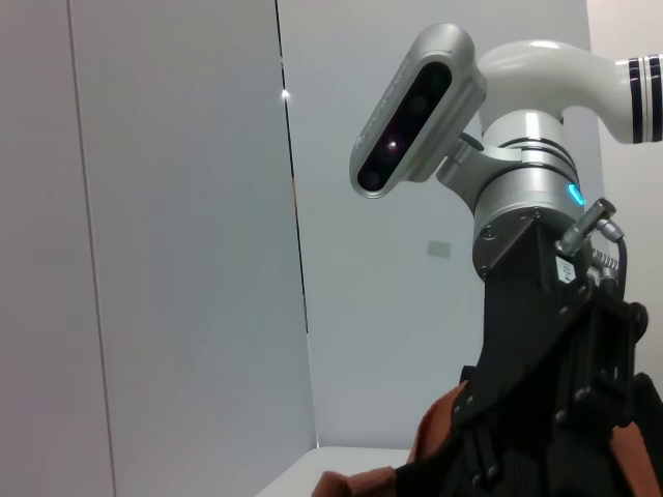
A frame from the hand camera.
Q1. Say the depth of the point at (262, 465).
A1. 0.752 meters.

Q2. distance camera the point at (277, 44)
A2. 0.892 meters.

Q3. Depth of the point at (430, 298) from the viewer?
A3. 0.844 meters.

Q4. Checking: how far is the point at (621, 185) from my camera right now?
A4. 1.427 meters.

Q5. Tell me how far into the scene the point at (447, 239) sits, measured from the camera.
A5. 0.834 meters.

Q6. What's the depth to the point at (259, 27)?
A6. 0.844 meters.

